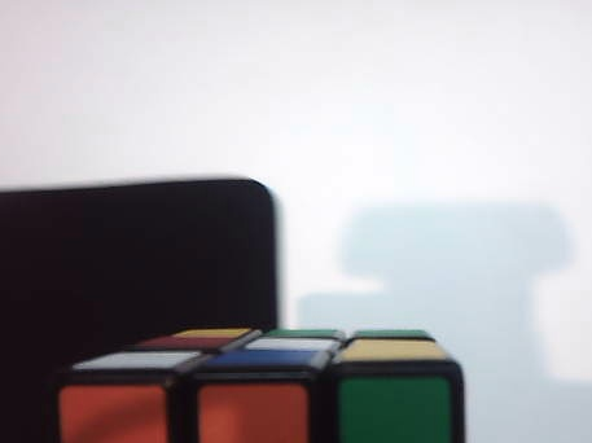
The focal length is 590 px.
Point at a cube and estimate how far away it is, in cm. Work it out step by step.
Pixel: (397, 389)
Endpoints: (334, 420), (463, 420)
Span in pixels = 463 - 334 = 129 px
True span ≈ 1.8 cm
Depth = focal length × true span / span in pixels = 590 × 1.8 / 129 = 8.2 cm
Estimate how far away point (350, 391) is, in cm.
8.1
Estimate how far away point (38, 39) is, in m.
0.262
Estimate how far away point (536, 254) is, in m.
0.227
